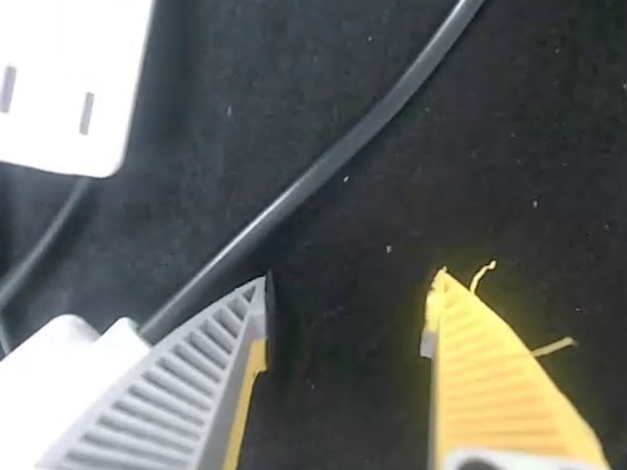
<question>The surface at x=214, y=249 or the surface at x=99, y=453: which one is nearer the camera?</question>
<answer>surface at x=99, y=453</answer>
<question>For the surface at x=151, y=373 and the surface at x=553, y=265, which is farther from the camera?</question>
<answer>surface at x=553, y=265</answer>
<question>The surface at x=618, y=167 is further than the socket block at x=43, y=34 by how much in centimeters? Leave out the unit.</question>
<answer>4.1</answer>
<question>Please tell me whether the surface at x=239, y=412 or the surface at x=496, y=221 is farther from the camera.</question>
<answer>surface at x=496, y=221</answer>
